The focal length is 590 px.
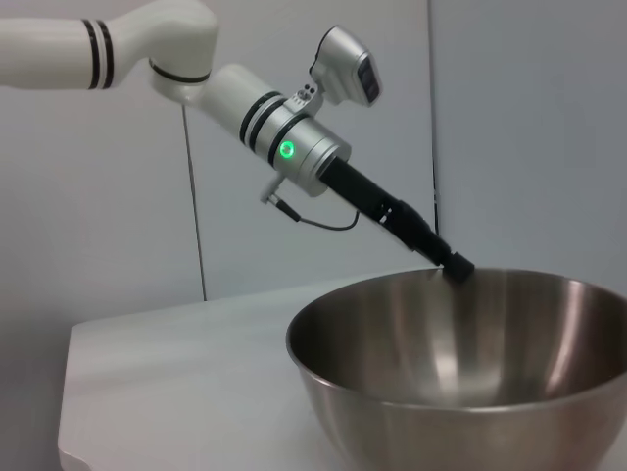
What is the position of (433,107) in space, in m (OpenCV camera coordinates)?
(0.188, -0.215, 0.987)

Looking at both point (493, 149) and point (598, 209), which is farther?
point (493, 149)

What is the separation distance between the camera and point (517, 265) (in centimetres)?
85.4

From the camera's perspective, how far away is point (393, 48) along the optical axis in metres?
0.95

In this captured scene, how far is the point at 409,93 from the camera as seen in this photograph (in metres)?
0.97

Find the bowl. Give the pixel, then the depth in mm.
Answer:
(460,354), 481 mm

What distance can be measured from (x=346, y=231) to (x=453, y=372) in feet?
1.66

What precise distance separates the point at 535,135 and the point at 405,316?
40.2 centimetres

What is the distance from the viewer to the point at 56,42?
1.404 feet

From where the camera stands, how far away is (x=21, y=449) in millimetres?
833

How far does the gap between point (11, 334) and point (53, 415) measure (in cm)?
13.0

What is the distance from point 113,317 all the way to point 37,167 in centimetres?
22.8

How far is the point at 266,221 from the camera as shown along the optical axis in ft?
3.00

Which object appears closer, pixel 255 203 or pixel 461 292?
pixel 461 292

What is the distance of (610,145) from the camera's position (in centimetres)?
66.8

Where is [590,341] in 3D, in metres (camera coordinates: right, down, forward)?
(0.189, 0.073, 0.419)

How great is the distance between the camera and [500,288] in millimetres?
474

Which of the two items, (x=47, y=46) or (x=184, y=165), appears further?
(x=184, y=165)
